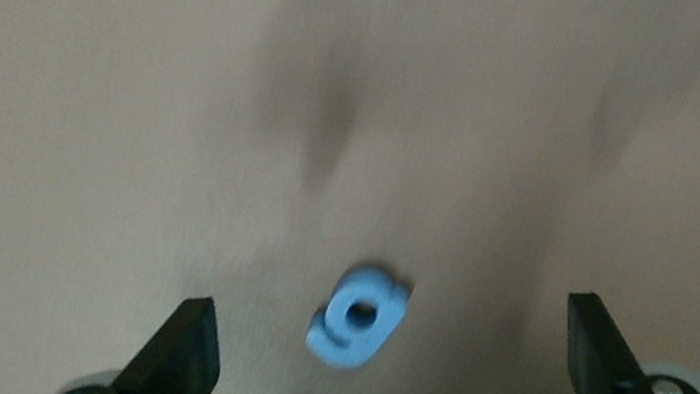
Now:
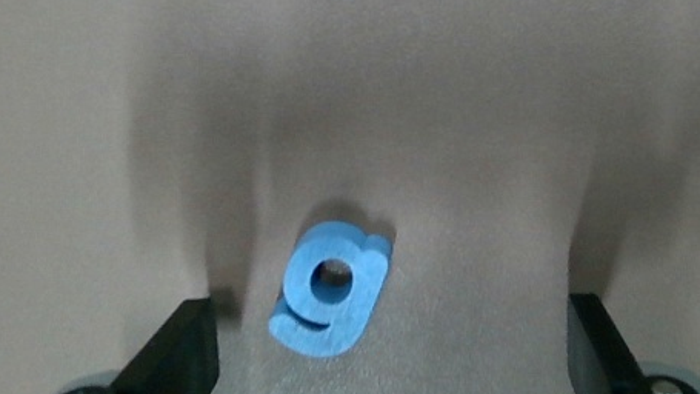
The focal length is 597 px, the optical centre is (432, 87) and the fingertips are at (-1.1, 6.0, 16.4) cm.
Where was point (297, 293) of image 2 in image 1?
[334, 319]
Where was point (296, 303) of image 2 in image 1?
[331, 326]
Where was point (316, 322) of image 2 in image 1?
[342, 341]
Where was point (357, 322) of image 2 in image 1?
[373, 345]
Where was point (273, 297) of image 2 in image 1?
[308, 315]
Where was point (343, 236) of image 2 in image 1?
[377, 283]
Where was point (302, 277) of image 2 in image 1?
[341, 309]
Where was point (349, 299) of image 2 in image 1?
[371, 329]
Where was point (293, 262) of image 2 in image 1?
[336, 298]
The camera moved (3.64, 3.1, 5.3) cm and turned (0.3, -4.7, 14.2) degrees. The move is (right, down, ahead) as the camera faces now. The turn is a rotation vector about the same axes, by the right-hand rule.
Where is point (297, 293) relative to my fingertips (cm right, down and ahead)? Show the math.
Same point in image 1: (334, 319)
Lens distortion: small
Without the rotation = (334, 319) rotated by (-0.3, 4.7, -14.2) degrees = (443, 332)
Disparity in x = 443 − 297 = 146 px
Pixels from centre = 443 − 432 = 11 px
Depth = (focal length × move right − pixels from centre × move ahead) / disparity = (597 × 3.64 − 11 × 5.3) / 146 = (2173.08 − 58.3) / 146 = 2114.78 / 146 = 14.5 cm
Right of the camera = (x − centre x) × depth / focal length = (297 − 432) × 14.5 / 597 = -3.3 cm
Down from the camera = (y − centre y) × depth / focal length = (293 − 87) × 14.5 / 597 = 5.0 cm
Offset = (right, down, depth) − fingertips = (-3.3, 5.0, 14.5) − (-1.1, 6.0, 16.4) = (-2.2, -1.0, -1.9) cm
Between the fingers? maybe
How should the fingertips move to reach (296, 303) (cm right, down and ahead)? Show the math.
Same point in image 1: (331, 326)
Lens distortion: small
Without the rotation = (331, 326) rotated by (-0.3, 4.7, -14.2) degrees = (442, 339)
Disparity in x = 442 − 296 = 146 px
Pixels from centre = 442 − 432 = 10 px
Depth = (focal length × move right − pixels from centre × move ahead) / disparity = (597 × 3.64 − 10 × 5.3) / 146 = (2173.08 − 53) / 146 = 2120.08 / 146 = 14.5 cm
Right of the camera = (x − centre x) × depth / focal length = (296 − 432) × 14.5 / 597 = -3.3 cm
Down from the camera = (y − centre y) × depth / focal length = (303 − 87) × 14.5 / 597 = 5.2 cm
Offset = (right, down, depth) − fingertips = (-3.3, 5.2, 14.5) − (-1.1, 6.0, 16.4) = (-2.2, -0.8, -1.9) cm
Between the fingers? maybe
